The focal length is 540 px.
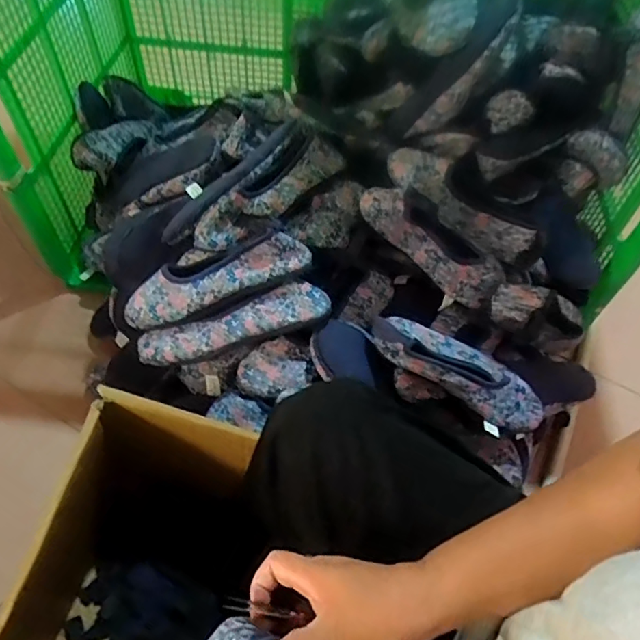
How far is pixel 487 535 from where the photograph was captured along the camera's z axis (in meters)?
0.38

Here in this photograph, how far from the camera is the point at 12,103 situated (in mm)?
861

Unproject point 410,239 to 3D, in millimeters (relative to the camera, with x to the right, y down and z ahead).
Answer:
(131, -116, 788)

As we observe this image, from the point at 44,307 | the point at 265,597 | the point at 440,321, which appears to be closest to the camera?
the point at 265,597

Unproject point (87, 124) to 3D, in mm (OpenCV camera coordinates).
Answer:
(-454, -383, 1064)

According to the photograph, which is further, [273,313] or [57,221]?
[57,221]

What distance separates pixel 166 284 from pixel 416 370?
352 millimetres

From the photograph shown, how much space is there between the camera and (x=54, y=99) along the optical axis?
97.8 cm

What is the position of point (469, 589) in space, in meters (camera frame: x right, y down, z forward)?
(0.098, 0.176, 0.355)

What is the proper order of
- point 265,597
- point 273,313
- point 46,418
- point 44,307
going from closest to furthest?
point 265,597
point 273,313
point 46,418
point 44,307

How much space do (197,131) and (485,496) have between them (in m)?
0.83

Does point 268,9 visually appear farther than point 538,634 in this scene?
Yes

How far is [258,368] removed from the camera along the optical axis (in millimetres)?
738

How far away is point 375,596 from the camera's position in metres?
0.36

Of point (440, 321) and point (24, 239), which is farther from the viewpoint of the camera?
point (24, 239)

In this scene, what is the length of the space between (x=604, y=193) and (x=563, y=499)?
0.70m

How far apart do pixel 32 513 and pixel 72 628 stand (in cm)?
20.2

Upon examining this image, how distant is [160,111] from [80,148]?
29.9cm

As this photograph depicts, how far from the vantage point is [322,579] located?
1.231 feet

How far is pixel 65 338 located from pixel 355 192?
0.64m

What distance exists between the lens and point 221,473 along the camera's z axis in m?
0.72

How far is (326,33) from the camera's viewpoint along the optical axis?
42.06 inches

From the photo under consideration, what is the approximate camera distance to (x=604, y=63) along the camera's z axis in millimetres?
889
